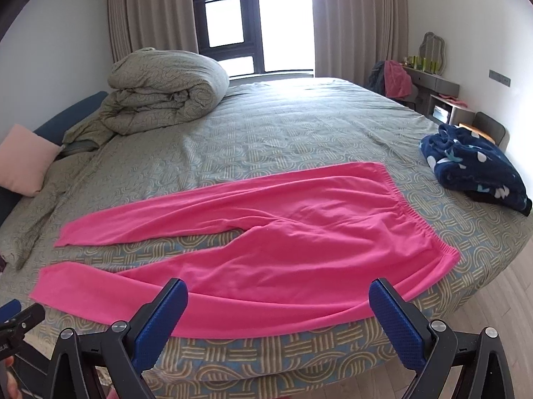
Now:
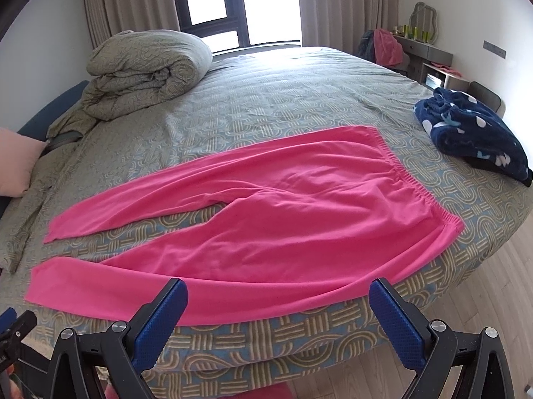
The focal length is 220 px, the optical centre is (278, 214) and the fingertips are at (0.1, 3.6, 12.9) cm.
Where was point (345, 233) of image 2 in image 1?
[351, 263]
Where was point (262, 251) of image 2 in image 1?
[276, 275]
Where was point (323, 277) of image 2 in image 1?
[330, 301]
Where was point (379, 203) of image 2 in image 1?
[383, 236]
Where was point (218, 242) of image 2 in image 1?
[235, 264]
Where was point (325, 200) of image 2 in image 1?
[334, 232]
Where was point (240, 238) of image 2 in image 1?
[255, 263]
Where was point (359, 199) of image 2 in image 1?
[365, 232]
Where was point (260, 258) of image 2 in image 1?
[273, 282]
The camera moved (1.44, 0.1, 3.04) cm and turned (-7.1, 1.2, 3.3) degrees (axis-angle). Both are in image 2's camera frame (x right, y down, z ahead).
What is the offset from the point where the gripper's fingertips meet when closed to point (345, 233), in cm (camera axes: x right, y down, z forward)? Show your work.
Match in image 1: (351, 263)
Lens distortion: small
With the camera's turn undone = (351, 263) rotated by (7.1, -1.2, -3.3) degrees = (346, 231)
Shift in y = 231 − 233 = -2 px, too small to triangulate
Depth by eye ≈ 26.7 cm
Right of the camera ≈ 8.4 cm
Down from the camera ≈ 2.5 cm
Offset = (right, down, depth) − fingertips = (8.4, 2.5, 26.7) − (0.1, 3.6, 12.9) = (8.3, -1.1, 13.8) cm
Between the fingers? no
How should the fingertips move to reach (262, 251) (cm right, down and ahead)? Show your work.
Match in image 1: (276, 275)
Lens distortion: small
With the camera's turn undone = (276, 275) rotated by (7.1, -1.2, -3.3) degrees = (274, 247)
Shift in x = 274 − 262 = 12 px
Pixels from centre = 274 − 278 = -4 px
Depth = (focal length × move right − pixels from centre × move ahead) / shift = (220 × 1.44 − (-4) × 3.04) / 12 = (316.8 − (-12.16)) / 12 = 328.96 / 12 = 27.4 cm
Right of the camera = (x − centre x) × depth / focal length = (262 − 278) × 27.4 / 220 = -2.0 cm
Down from the camera = (y − centre y) × depth / focal length = (251 − 214) × 27.4 / 220 = 4.6 cm
Offset = (right, down, depth) − fingertips = (-2.0, 4.6, 27.4) − (0.1, 3.6, 12.9) = (-2.1, 1.0, 14.5) cm
Between the fingers? no
